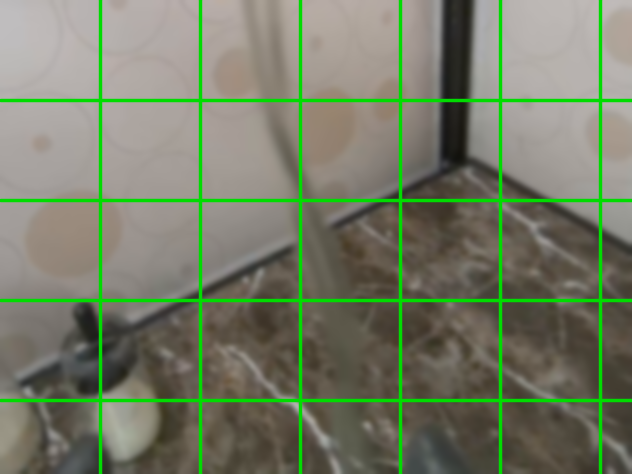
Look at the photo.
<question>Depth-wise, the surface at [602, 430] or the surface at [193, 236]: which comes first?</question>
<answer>the surface at [602, 430]</answer>
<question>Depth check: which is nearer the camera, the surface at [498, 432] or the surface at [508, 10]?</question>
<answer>the surface at [498, 432]</answer>
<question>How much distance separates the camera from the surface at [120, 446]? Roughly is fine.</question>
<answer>0.50 metres</answer>
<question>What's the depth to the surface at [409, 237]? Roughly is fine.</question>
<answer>0.71 metres</answer>
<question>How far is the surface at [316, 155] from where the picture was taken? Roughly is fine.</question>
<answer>0.74 metres</answer>
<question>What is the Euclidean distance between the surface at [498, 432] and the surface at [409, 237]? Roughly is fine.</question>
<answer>0.25 metres</answer>
